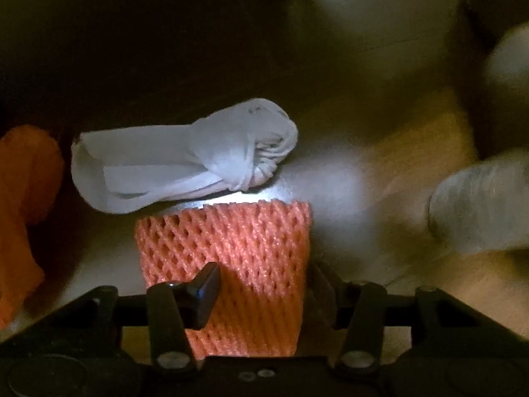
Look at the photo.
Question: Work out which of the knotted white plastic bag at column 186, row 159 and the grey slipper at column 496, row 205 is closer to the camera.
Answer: The grey slipper.

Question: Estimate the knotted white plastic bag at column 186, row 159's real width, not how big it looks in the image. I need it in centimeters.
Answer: 3.9 cm or so.

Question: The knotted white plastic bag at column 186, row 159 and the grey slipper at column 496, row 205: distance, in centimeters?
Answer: They're about 15.2 cm apart.

